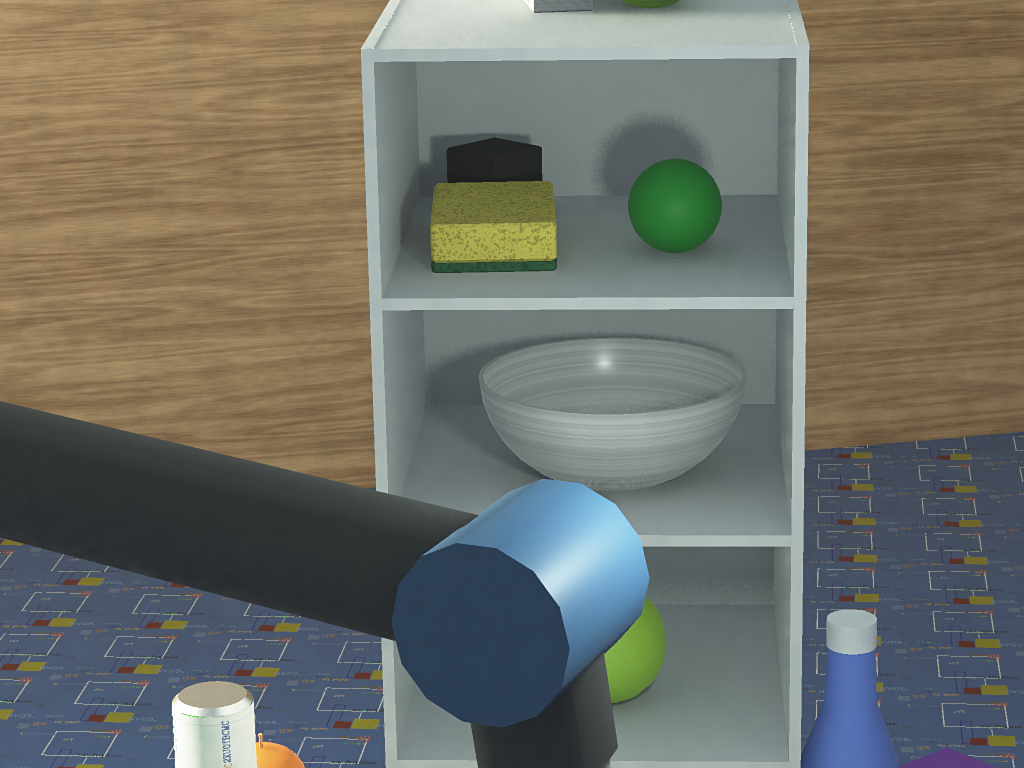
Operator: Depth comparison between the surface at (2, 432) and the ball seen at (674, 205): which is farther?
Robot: The ball seen at (674, 205).
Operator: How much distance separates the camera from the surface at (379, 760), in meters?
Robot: 3.97 m.
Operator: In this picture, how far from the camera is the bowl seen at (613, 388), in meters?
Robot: 1.81 m.
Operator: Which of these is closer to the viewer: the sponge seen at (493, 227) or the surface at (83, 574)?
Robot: The sponge seen at (493, 227).
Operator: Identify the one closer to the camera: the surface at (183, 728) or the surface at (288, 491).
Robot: The surface at (288, 491).
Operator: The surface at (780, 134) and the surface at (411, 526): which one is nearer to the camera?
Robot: The surface at (411, 526).
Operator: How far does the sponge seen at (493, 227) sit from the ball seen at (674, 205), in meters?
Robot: 0.11 m.
